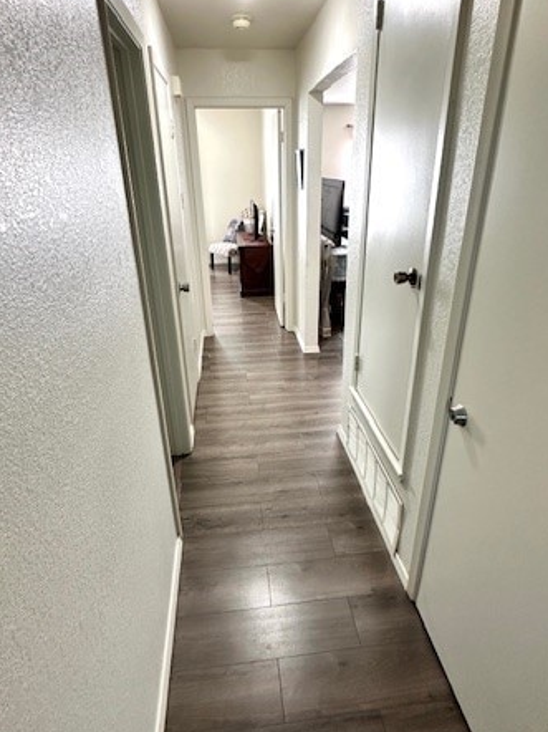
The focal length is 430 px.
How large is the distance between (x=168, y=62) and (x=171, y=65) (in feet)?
0.72

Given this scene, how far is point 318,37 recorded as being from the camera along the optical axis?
2.58 metres

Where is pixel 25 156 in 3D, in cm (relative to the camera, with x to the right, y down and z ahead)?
(-37, -31, 63)

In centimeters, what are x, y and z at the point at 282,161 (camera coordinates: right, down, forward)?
(7, -178, 372)

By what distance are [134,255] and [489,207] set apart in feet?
3.29

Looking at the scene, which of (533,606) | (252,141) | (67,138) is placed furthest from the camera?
(252,141)

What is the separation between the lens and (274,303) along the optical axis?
5.11m

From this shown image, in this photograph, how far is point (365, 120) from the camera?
189 centimetres

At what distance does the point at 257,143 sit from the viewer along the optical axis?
6201 mm

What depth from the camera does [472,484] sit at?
1.21 m

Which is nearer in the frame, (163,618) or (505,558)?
(505,558)

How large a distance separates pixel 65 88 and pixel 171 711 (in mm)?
1714

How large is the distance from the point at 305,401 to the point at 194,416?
779mm

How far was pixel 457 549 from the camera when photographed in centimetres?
132

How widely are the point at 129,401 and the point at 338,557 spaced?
1221mm

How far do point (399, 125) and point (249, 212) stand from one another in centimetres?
494

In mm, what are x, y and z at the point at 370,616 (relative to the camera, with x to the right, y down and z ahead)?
(362, 940, 1664)

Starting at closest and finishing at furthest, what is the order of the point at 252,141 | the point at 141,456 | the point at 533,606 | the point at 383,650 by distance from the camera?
the point at 533,606 → the point at 141,456 → the point at 383,650 → the point at 252,141

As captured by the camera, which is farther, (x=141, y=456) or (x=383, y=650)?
(x=383, y=650)

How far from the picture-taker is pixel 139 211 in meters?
1.92

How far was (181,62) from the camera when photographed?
324cm

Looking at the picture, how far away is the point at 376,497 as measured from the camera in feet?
6.79

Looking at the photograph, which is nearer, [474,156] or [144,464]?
[474,156]
